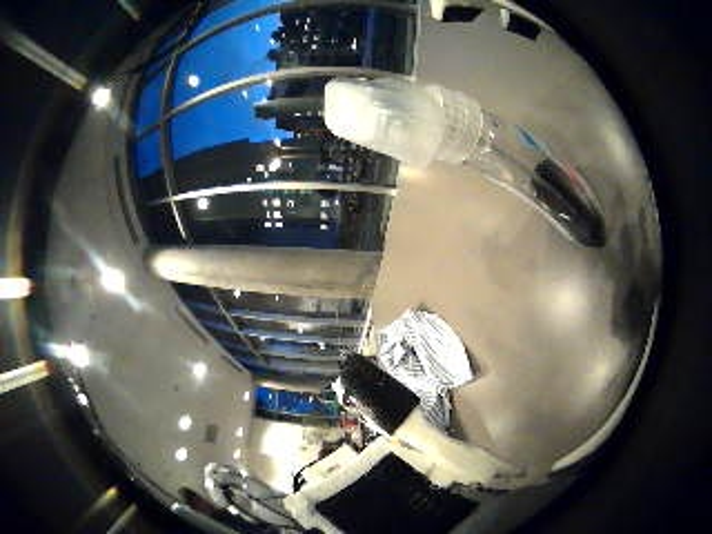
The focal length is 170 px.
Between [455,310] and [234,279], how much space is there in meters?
2.206

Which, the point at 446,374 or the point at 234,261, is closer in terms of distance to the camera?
the point at 446,374

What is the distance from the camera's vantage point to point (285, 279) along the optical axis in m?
1.807

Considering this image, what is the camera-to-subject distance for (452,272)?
0.308 meters

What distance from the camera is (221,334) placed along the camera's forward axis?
13.712ft

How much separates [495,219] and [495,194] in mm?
39

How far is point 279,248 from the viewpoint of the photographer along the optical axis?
197.9cm

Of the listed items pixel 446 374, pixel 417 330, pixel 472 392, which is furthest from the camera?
pixel 417 330

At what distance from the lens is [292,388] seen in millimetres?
5144

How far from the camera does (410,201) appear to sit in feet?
1.824

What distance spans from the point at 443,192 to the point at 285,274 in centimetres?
176.8

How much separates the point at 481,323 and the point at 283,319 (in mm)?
3803

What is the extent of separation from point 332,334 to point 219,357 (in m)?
3.606

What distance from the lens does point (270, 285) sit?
1.833 metres

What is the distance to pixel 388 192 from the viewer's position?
1.859 m

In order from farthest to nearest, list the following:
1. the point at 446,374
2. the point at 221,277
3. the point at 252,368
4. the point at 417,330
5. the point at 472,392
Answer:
the point at 252,368, the point at 221,277, the point at 417,330, the point at 446,374, the point at 472,392

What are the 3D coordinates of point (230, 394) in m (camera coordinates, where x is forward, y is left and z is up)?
(3.617, 3.900, -4.211)

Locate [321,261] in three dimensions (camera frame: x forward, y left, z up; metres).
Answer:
(1.870, 0.351, 0.016)

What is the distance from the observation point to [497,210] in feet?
0.635

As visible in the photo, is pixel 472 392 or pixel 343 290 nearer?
pixel 472 392

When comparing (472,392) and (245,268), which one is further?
(245,268)

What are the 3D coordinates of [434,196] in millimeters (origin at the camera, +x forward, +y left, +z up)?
(385, -209, 168)

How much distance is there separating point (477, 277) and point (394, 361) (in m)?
0.278
